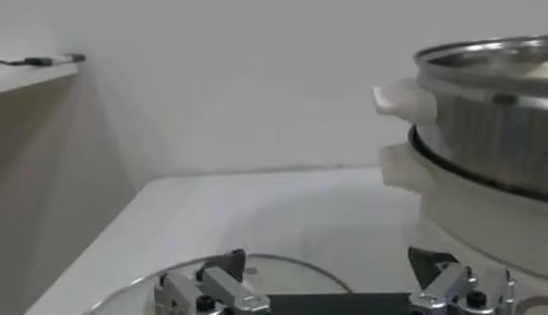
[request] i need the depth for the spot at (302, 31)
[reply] 64.1 cm
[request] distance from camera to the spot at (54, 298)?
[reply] 44.7 cm
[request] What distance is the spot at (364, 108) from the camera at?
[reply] 67.1 cm
